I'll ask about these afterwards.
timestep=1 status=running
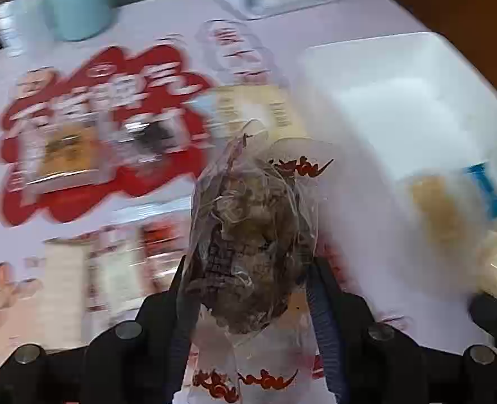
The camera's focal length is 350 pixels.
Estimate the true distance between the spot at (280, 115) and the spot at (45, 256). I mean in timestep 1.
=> 318 mm.
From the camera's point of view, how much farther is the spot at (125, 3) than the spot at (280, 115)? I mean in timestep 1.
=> 199 mm.
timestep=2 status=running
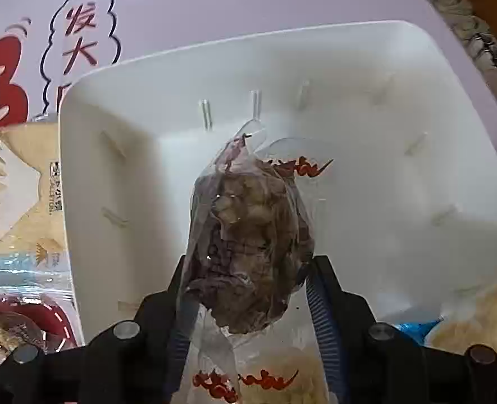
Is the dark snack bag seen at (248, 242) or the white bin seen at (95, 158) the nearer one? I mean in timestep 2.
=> The dark snack bag.
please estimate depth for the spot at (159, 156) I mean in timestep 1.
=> 381 mm.
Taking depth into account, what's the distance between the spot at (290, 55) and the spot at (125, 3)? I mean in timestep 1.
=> 389 mm.
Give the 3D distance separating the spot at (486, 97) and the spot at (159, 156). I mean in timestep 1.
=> 439 mm.
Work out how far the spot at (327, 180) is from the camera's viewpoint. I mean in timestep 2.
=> 254 mm.
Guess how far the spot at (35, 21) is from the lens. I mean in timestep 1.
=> 437 mm.
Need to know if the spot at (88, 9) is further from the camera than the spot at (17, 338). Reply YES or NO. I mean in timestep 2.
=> YES.
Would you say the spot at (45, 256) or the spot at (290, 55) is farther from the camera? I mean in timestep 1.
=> The spot at (290, 55).
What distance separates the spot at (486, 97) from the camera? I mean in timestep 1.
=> 378 mm.
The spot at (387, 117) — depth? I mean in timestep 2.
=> 270 mm.
